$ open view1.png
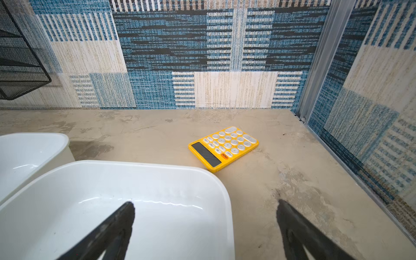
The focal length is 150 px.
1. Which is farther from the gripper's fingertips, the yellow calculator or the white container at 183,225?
yellow calculator
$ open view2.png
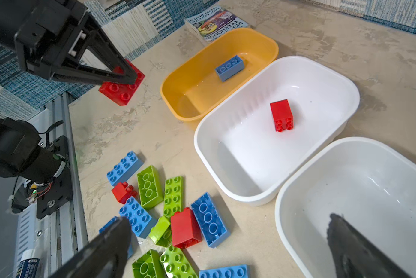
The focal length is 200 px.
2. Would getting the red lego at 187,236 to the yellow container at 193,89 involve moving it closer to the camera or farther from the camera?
farther
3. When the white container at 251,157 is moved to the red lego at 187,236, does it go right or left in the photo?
left
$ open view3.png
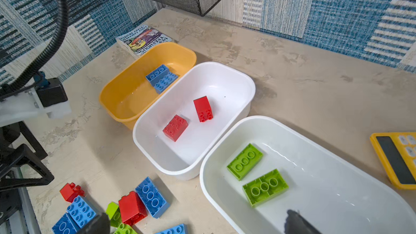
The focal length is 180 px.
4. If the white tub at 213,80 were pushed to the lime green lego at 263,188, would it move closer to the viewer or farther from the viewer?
closer
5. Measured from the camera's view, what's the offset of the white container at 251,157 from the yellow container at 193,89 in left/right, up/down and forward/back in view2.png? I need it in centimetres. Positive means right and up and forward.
[12.5, -12.6, -14.1]
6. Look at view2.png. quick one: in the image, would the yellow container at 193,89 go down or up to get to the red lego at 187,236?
down
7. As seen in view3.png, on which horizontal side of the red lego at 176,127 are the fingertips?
right
